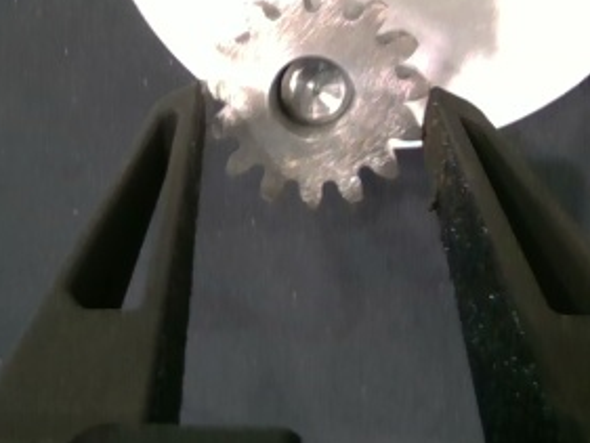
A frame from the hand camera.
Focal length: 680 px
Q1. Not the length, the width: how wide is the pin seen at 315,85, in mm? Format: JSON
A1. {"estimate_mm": 14}

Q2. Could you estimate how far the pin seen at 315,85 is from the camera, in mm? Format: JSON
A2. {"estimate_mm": 125}

